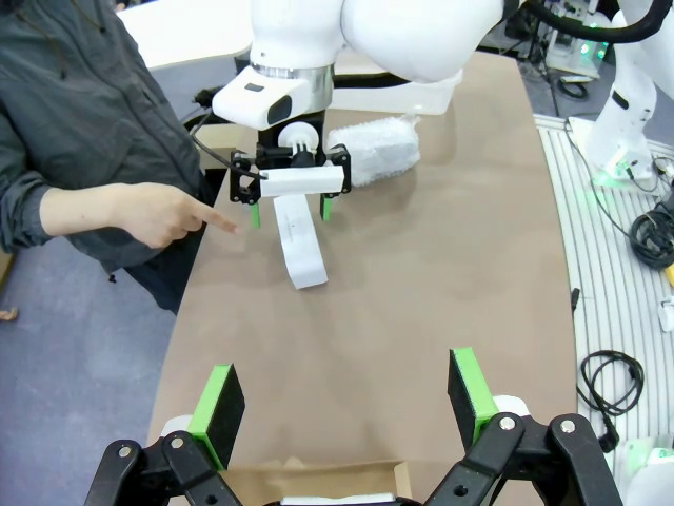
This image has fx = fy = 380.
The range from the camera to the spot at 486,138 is 68 cm.
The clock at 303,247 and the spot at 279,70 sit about 24 cm from each other.
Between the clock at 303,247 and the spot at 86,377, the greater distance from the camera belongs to the spot at 86,377.
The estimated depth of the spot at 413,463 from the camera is 43 cm.
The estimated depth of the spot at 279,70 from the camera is 33 cm.
